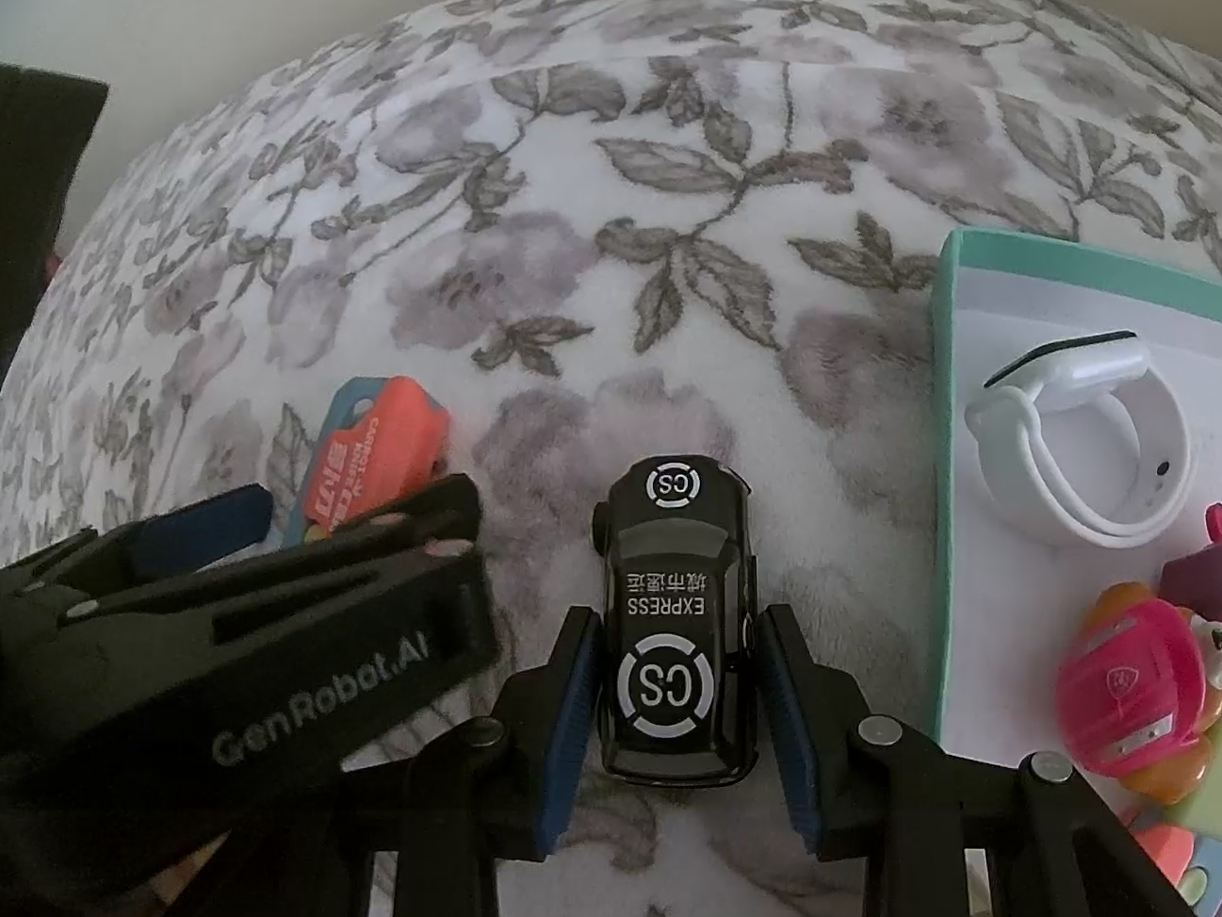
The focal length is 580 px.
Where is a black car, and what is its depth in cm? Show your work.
Position in the image: (672, 523)
Endpoints: (605, 624), (752, 618)
Apparent size = √((752 − 605)² + (624 − 618)²) = 147 px
Actual size ≈ 2.8 cm
Depth = focal length × actual size / apparent size = 580 × 2.8 / 147 = 11.0 cm
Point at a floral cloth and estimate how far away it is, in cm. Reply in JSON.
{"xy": [656, 204], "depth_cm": 17.4}
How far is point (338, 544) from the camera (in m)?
0.084
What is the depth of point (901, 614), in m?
0.120
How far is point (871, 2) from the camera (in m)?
0.211
